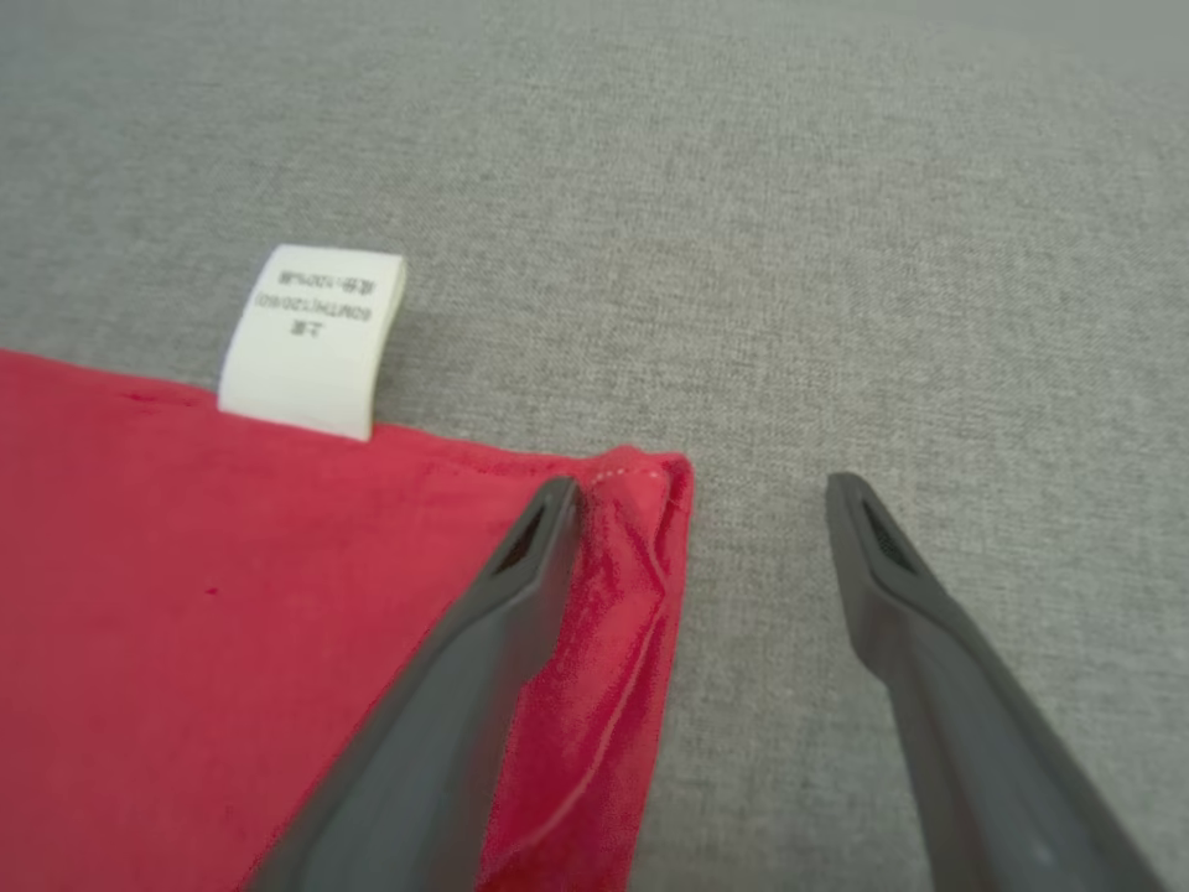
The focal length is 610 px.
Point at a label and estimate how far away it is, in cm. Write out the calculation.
Pixel: (315, 341)
Endpoints: (291, 424), (331, 247)
Span in pixels = √((331 − 291)² + (424 − 247)²) = 181 px
True span ≈ 3.1 cm
Distance from the camera = focal length × true span ÷ span in pixels = 610 × 3.1 ÷ 181 = 10.4 cm
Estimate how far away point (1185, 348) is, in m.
0.133
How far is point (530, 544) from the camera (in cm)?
9.1
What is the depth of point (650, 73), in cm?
16.8
